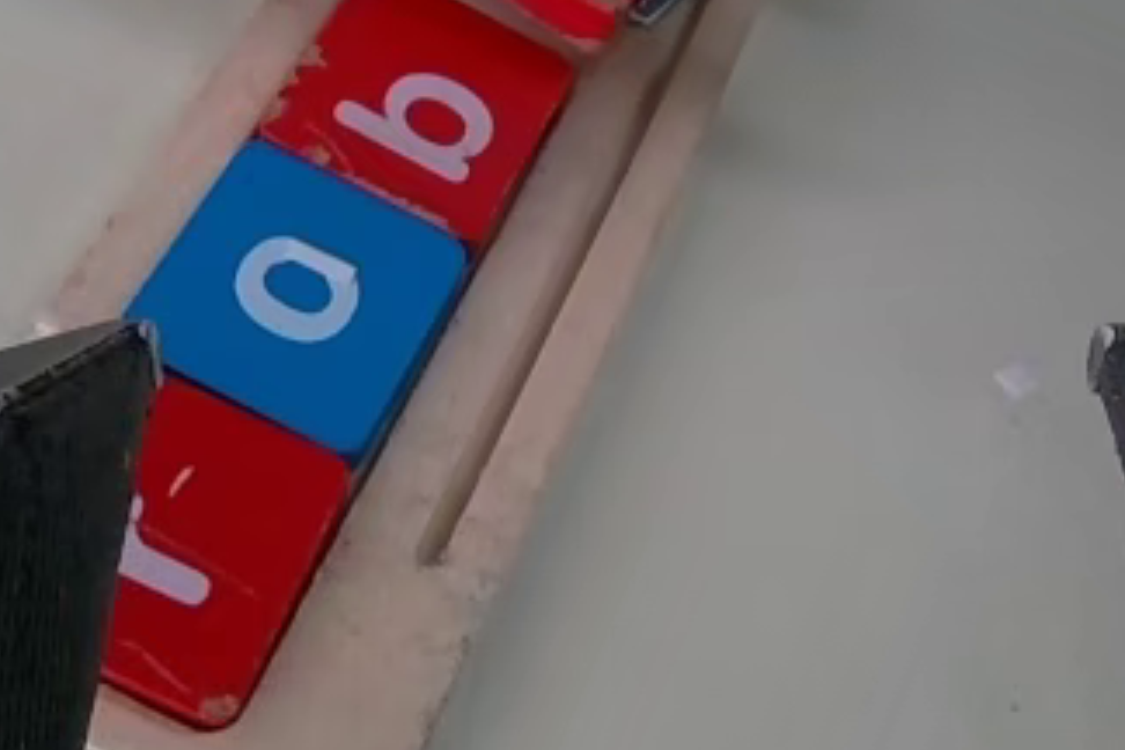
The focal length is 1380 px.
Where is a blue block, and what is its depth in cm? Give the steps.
Pixel: (300, 300)
Endpoints: (181, 236), (423, 357)
Size in the image = √((423 − 181)² + (357 − 236)²) = 271 px
Actual size ≈ 3.1 cm
Depth = focal length × actual size / size in the image = 1380 × 3.1 / 271 = 15.8 cm
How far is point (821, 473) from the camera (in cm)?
16.7
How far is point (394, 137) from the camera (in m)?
0.17
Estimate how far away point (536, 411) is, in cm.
16.2
